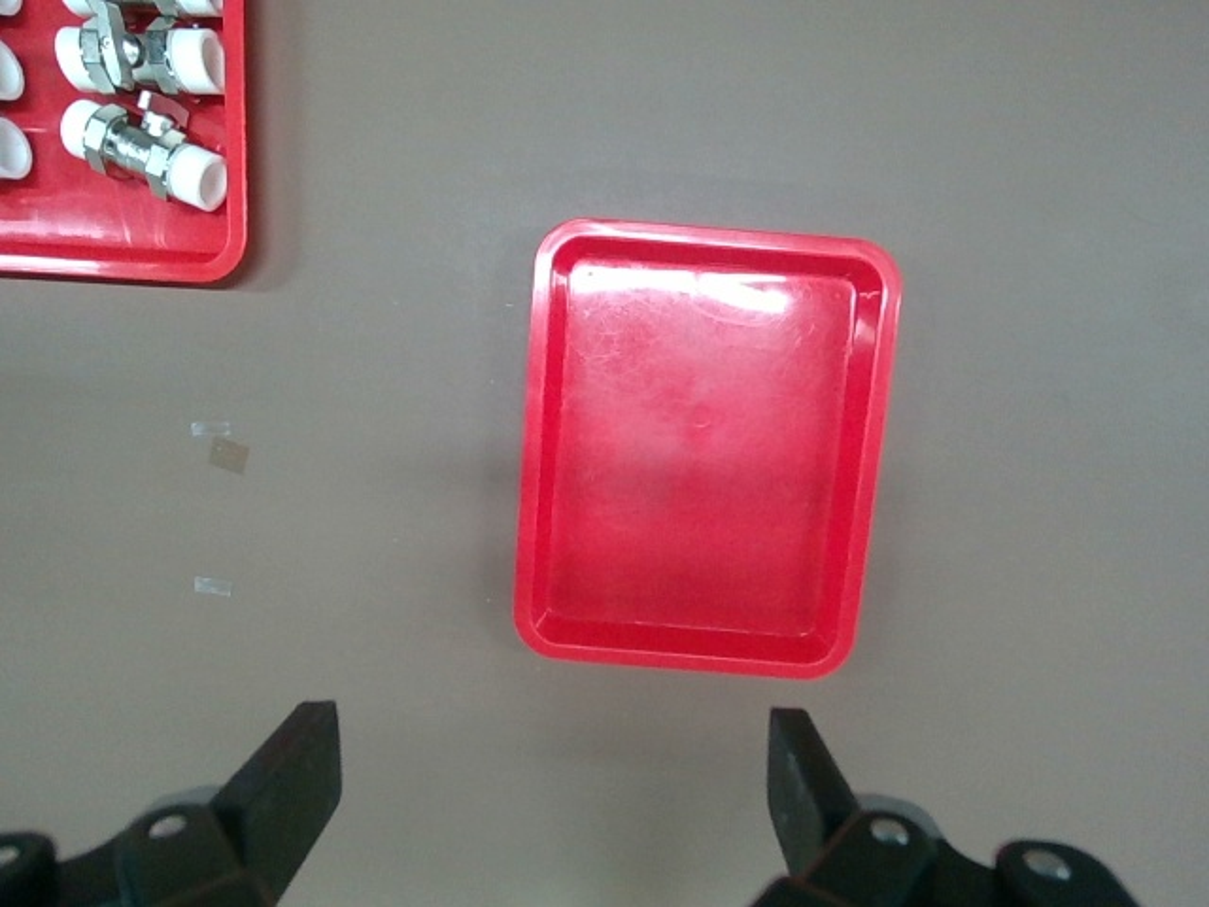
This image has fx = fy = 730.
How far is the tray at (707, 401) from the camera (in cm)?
54.6
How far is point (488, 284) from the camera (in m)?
0.554
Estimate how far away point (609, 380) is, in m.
0.561
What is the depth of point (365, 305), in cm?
55.9
